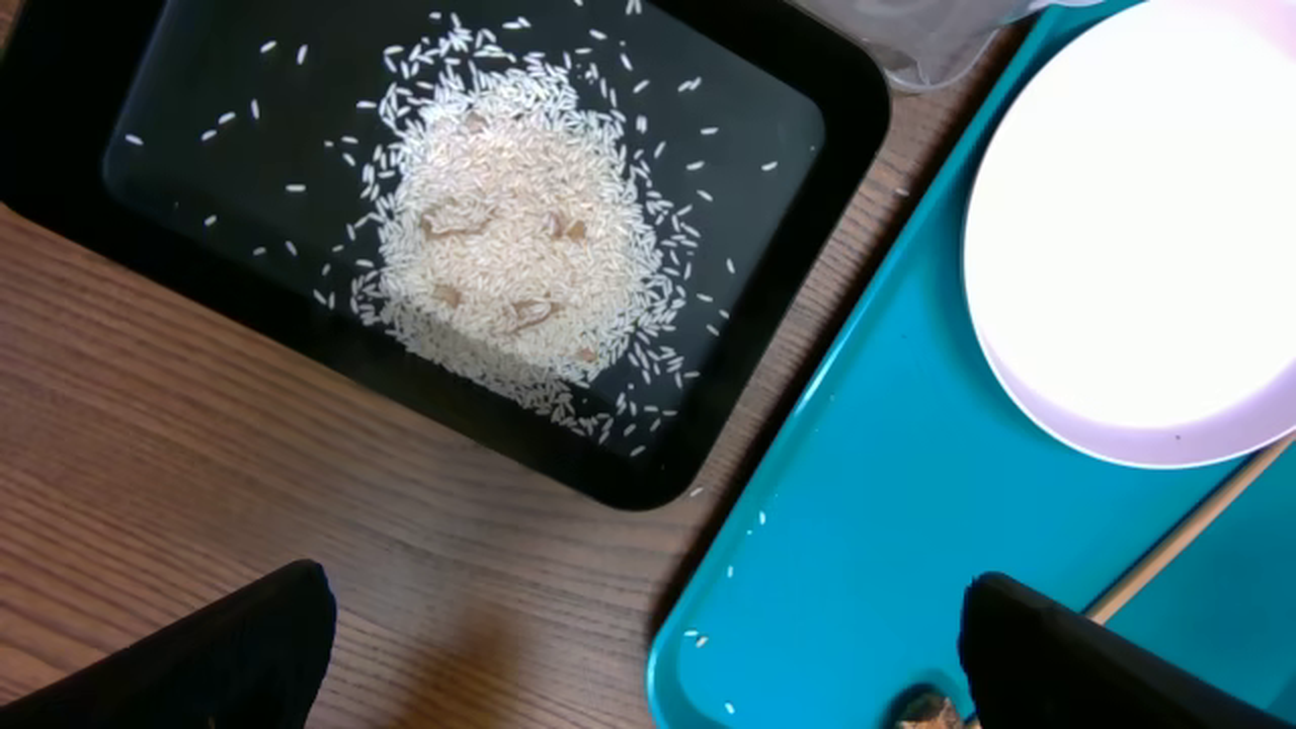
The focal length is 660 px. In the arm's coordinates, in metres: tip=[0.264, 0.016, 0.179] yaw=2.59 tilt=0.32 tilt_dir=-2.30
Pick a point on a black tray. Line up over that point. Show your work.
Black tray: pixel (84, 41)
Going straight down, the gripper lands at: (621, 384)
Error right in the picture ≈ -0.188 m
Error up in the picture ≈ 0.125 m
Picture right, in the arm's axes = (cos(yaw), sin(yaw)) = (cos(2.59), sin(2.59)) = (-0.852, 0.524)
Picture up, in the arm's axes = (-sin(yaw), cos(yaw)) = (-0.524, -0.852)
Move = error right × picture right + error up × picture up = -0.188 × (-0.852, 0.524) + 0.125 × (-0.524, -0.852) = (0.095, -0.205) m
Goal = tip + move = (0.264, 0.016) + (0.095, -0.205) = (0.359, -0.189) m
Length of the move = √(0.095² + (-0.205)²) = 0.226 m
Lined up before moving (within 0.02 m)? 0.226 ≥ 0.02, so no
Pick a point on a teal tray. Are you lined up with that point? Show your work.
Teal tray: pixel (916, 493)
Going straight down, the gripper lands at: (621, 384)
Error right in the picture ≈ 0.132 m
Error up in the picture ≈ -0.048 m
Picture right, in the arm's axes = (cos(yaw), sin(yaw)) = (cos(2.59), sin(2.59)) = (-0.852, 0.524)
Picture up, in the arm's axes = (-sin(yaw), cos(yaw)) = (-0.524, -0.852)
Move = error right × picture right + error up × picture up = 0.132 × (-0.852, 0.524) + (-0.048) × (-0.524, -0.852) = (-0.087, 0.110) m
Goal = tip + move = (0.264, 0.016) + (-0.087, 0.110) = (0.177, 0.126) m
Length of the move = √((-0.087)² + 0.110²) = 0.140 m
Lined up (within 0.02 m)? 0.140 ≥ 0.02, so no
